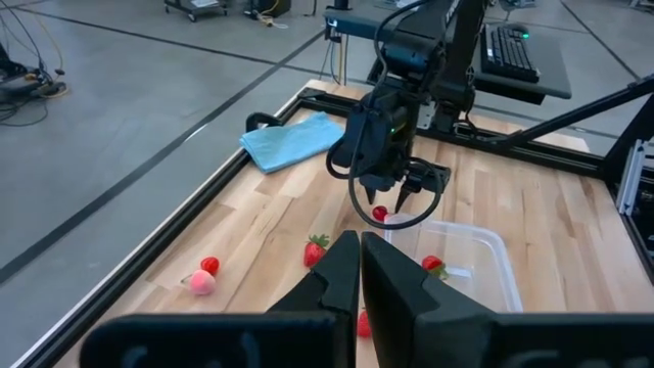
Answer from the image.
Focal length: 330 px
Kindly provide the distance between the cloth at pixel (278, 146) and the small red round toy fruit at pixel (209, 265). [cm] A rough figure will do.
Looks like 30 cm.
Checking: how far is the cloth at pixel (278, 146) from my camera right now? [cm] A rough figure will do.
Approximately 65 cm.
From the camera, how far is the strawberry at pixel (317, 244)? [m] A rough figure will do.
Somewhere near 0.47 m.
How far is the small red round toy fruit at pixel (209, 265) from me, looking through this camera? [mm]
Its depth is about 422 mm.
